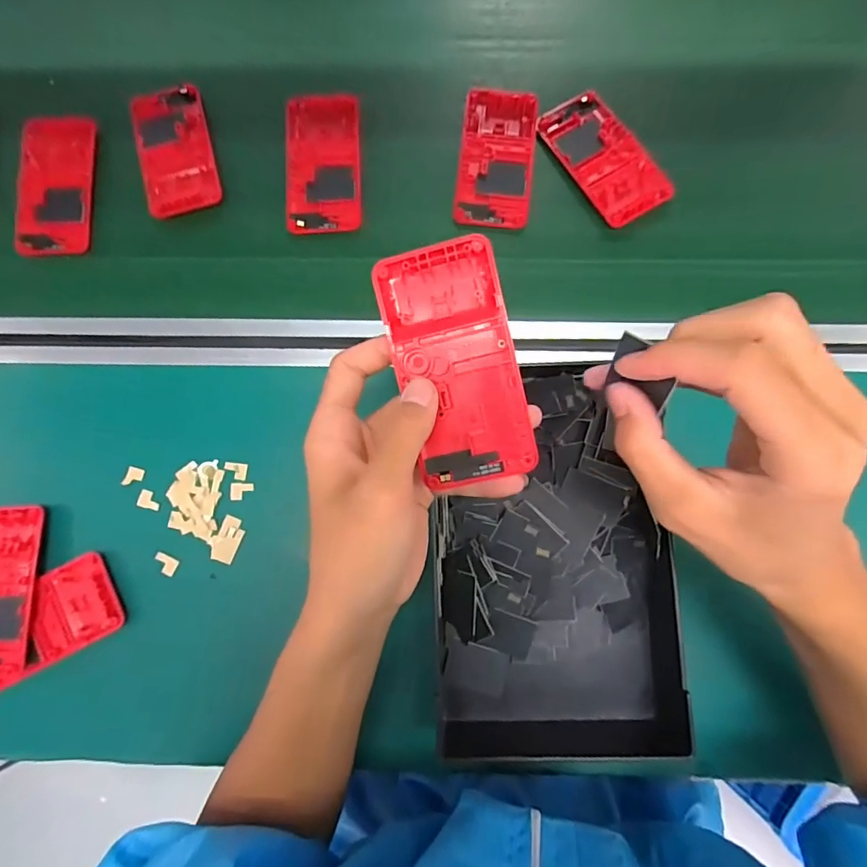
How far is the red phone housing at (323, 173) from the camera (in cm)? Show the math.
Opposite edges: (322, 95), (323, 233)
Actual size ≈ 11.9 cm
Size in pixels = sqrt((323 - 322)^2 + (233 - 95)^2) = 138 px
Focal length ≈ 510 px
Distance = focal length * actual size / size in pixels = 510 * 11.9 / 138 = 44.0 cm
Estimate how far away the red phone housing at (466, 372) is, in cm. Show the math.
Opposite edges: (428, 246), (481, 480)
Actual size ≈ 12.3 cm
Size in pixels = sqrt((481 - 428)^2 + (480 - 246)^2) = 240 px
Distance = focal length * actual size / size in pixels = 510 * 12.3 / 240 = 26.1 cm
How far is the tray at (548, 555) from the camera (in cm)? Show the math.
Opposite edges: (553, 374), (565, 760)
Actual size ≈ 26.6 cm
Size in pixels = sqrt((565 - 553)^2 + (760 - 374)^2) = 386 px
Distance = focal length * actual size / size in pixels = 510 * 26.6 / 386 = 35.1 cm
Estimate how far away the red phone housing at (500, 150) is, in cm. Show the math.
Opposite edges: (504, 91), (490, 228)
Actual size ≈ 11.7 cm
Size in pixels = sqrt((504 - 490)^2 + (228 - 91)^2) = 138 px
Distance = focal length * actual size / size in pixels = 510 * 11.7 / 138 = 43.2 cm
